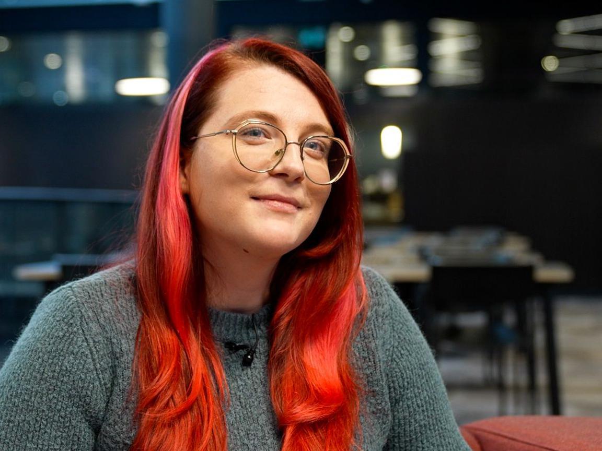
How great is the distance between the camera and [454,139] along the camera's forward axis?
35.8 feet

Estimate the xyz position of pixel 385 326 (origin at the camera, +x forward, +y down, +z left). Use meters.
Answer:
(1.29, 0.17, -0.14)

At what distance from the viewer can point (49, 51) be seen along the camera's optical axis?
39.9 ft

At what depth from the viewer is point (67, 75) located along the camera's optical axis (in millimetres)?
12484

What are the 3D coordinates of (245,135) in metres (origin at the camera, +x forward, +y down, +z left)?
(1.15, -0.13, 0.08)

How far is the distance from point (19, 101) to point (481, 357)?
370 inches

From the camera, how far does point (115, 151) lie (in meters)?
12.2

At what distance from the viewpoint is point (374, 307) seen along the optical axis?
4.31 ft

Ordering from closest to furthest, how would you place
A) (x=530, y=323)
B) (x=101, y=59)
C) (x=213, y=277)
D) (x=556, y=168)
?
1. (x=213, y=277)
2. (x=530, y=323)
3. (x=556, y=168)
4. (x=101, y=59)

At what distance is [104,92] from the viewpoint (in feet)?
40.6

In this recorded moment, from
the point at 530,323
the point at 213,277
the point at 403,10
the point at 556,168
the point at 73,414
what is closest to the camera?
the point at 73,414

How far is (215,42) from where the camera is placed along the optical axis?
140cm

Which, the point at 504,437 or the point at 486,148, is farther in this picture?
the point at 486,148

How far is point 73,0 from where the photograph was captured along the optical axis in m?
7.57

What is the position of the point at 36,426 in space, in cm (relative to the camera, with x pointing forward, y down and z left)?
(101, 26, 34)

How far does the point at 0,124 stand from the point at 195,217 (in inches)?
486

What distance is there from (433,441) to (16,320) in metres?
5.42

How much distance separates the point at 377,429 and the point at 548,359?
2.82 m

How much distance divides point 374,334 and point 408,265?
273cm

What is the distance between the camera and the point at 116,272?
120 centimetres

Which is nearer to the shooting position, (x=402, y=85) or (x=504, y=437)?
(x=504, y=437)

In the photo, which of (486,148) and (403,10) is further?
(486,148)

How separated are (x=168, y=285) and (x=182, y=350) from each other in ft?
0.32
